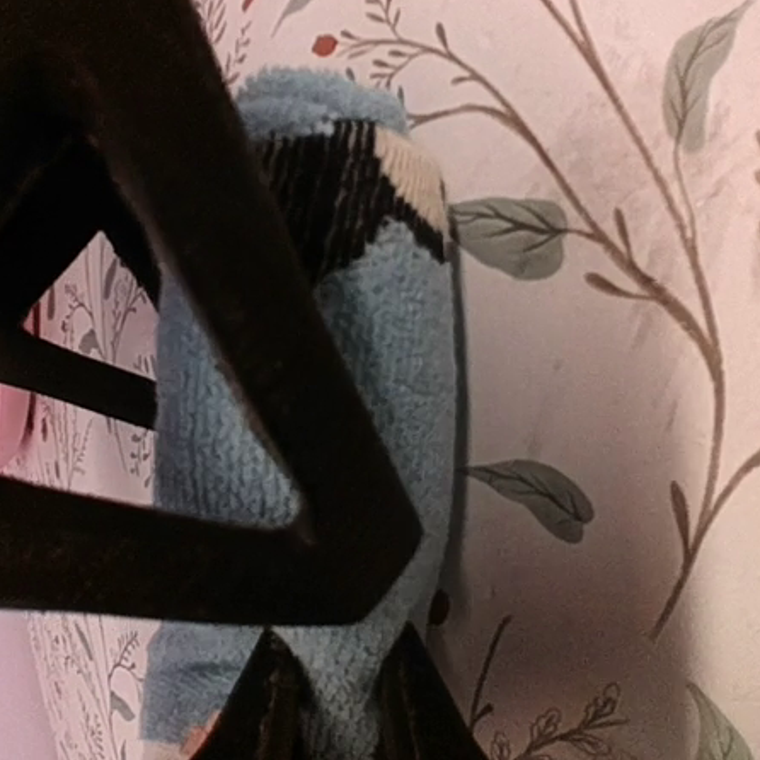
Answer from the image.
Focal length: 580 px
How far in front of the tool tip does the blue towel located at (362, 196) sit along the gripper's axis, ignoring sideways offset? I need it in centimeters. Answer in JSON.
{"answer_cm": 3.1}
